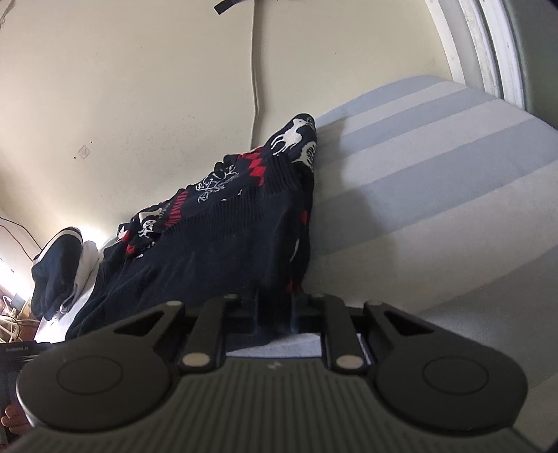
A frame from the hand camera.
Estimate how far from the lens the point at <83, 158> is. Roughly is fine. Reply in plain English. -> 40 cm.
How far is the point at <213, 413> located from the point at <220, 140>? Roughly is fine. Reply in plain English. -> That's roughly 41 cm.
Which sits closer to the camera, the point at <181, 42> or the point at <62, 171>, in this frame? Reply in plain English. -> The point at <181, 42>, I think.
Depth order question: does the point at <199, 162> come after the point at <213, 413> going away from the camera? (yes/no) -> yes
distance the point at <199, 162> and the point at <83, 158>
Roughly is fine. Reply in plain English. -> 25 cm or so.
What's the spatial distance between the point at <181, 42> and the point at <62, 171>? Roughly is fine. Reply in plain English. -> I get 37 cm.
Give me the range from the camera to the point at <185, 132>. Roughly is fine. Reply in plain English. -> It's 39 cm away.
